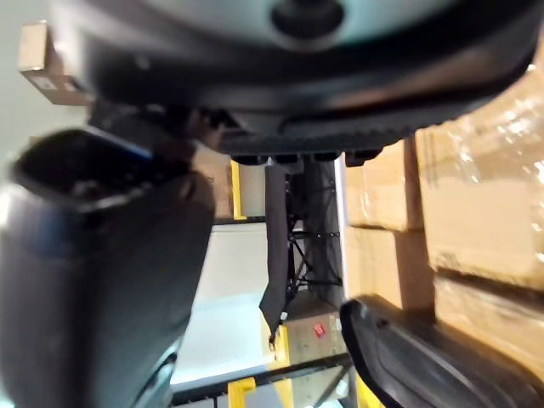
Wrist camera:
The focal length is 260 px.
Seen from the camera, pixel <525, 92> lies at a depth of 182 millimeters.
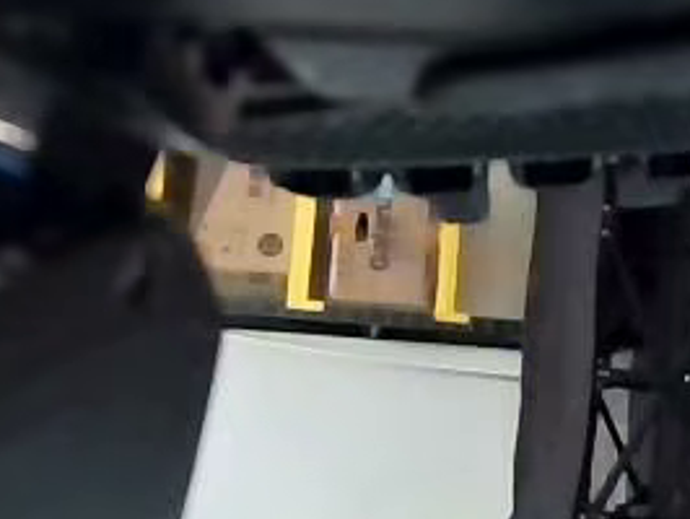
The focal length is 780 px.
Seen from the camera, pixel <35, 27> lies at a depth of 56 millimeters.
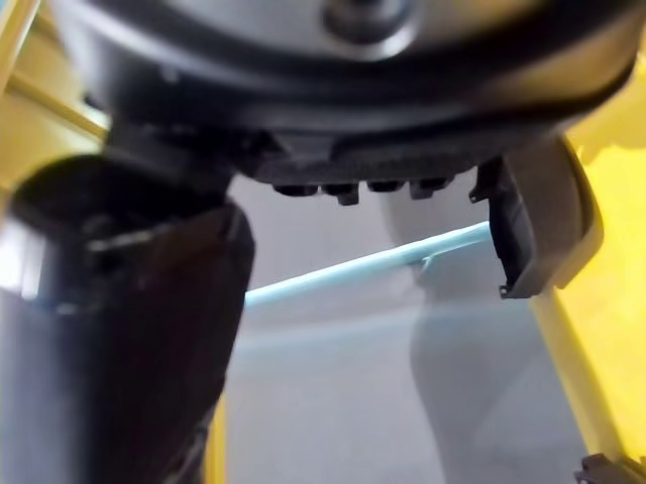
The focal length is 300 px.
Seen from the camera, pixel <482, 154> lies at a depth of 60 millimeters.
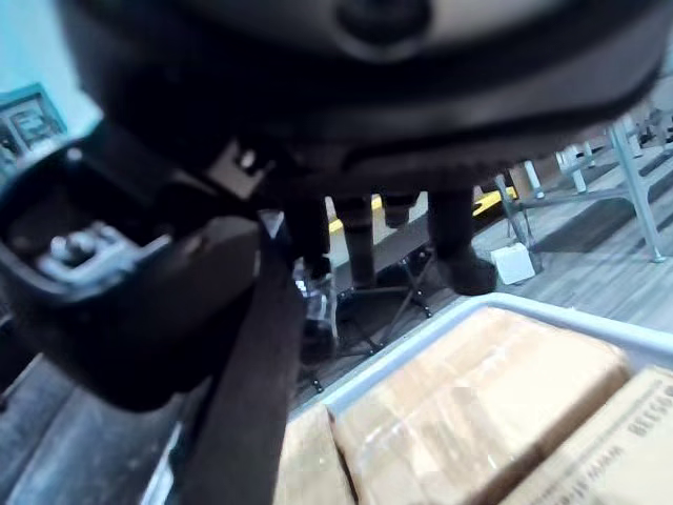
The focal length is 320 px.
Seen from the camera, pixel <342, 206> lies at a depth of 110 millimeters.
